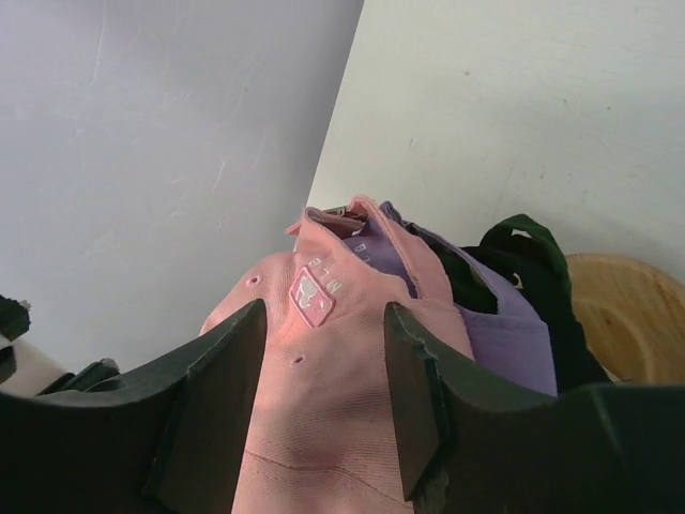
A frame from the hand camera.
[request] What's the depth to the dark green cap in centimetres? Just the number.
[reply] 18.7
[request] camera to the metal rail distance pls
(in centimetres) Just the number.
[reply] metal rail not visible
[request] Find a lavender cap and give the pixel.
[reply] column 503, row 332
[request] Which one is more distant from the lens: the spot at column 380, row 227 or the spot at column 37, row 130?
[reply] spot at column 37, row 130
[request] What distance separates the spot at column 272, row 318 from the spot at column 158, row 137 in centimetres? Just the number.
[reply] 54.2
[request] Locate a pink cap with one point.
[reply] column 321, row 428
